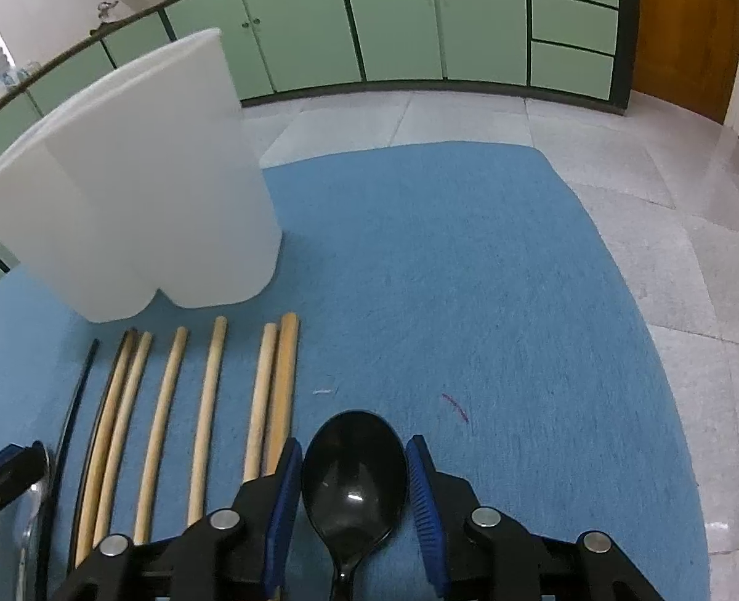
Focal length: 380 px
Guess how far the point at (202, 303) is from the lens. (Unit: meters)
0.191 m.

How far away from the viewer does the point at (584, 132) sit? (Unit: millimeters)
1199 mm.

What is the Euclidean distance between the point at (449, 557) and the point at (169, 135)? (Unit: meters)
0.146 m.

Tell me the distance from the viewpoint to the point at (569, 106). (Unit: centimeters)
135.3 cm.

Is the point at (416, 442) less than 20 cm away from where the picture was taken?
Yes.

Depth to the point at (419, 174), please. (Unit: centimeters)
23.7 cm.

